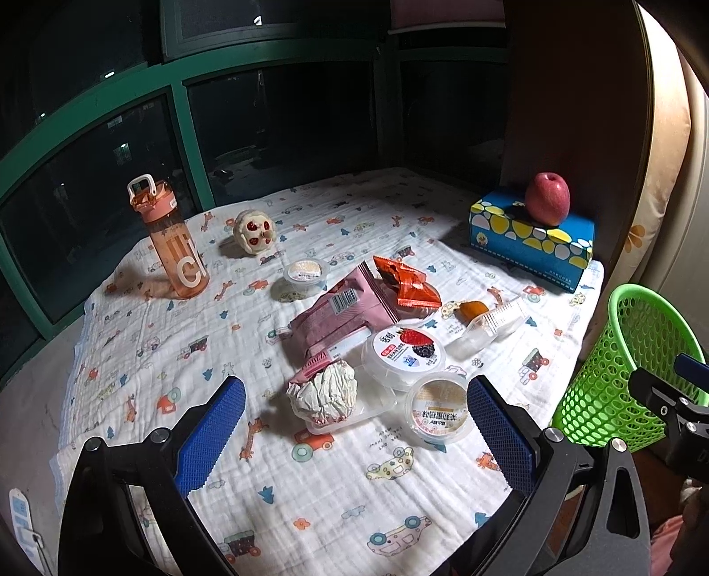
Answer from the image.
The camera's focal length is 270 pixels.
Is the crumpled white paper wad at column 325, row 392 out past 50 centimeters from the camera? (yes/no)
no

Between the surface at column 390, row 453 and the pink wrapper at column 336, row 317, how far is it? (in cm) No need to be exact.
15 centimeters

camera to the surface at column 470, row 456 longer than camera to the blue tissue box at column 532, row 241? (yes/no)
no

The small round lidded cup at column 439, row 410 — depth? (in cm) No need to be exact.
23 centimeters

